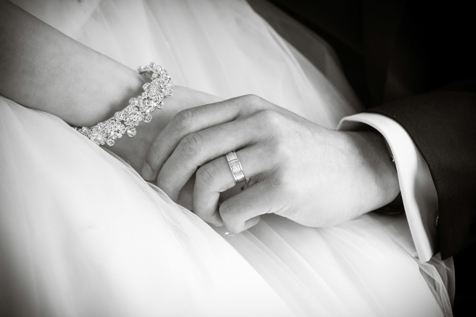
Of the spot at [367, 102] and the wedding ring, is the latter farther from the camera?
nope
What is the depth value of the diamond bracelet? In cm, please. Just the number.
27.2
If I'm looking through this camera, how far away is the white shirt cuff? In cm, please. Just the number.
29.0
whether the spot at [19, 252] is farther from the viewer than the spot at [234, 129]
nope
